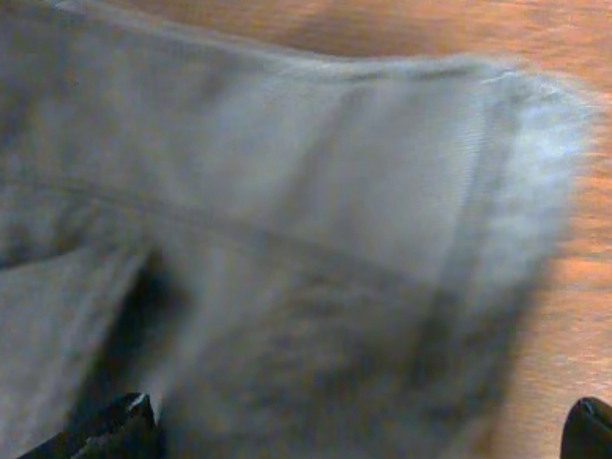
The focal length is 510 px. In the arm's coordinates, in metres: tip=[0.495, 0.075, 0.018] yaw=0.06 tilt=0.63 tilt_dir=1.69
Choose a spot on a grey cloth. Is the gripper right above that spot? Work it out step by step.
Grey cloth: at (223, 223)
Going straight down, the gripper lands at: (364, 405)
Gap right in the picture ≈ -0.036 m
Gap up in the picture ≈ 0.044 m
Picture right, in the arm's axes = (cos(yaw), sin(yaw)) = (cos(0.06), sin(0.06)) = (0.998, 0.060)
Picture up, in the arm's axes = (-sin(yaw), cos(yaw)) = (-0.060, 0.998)
Move = gap right · picture right + gap up · picture up = -0.036 · (0.998, 0.060) + 0.044 · (-0.060, 0.998) = (-0.039, 0.042) m
New position = tip + move = (0.495, 0.075) + (-0.039, 0.042) = (0.456, 0.117) m
Distance to move = √((-0.039)² + 0.042²) = 0.057 m
Lined up (within 0.02 m)? 0.057 ≥ 0.02, so no
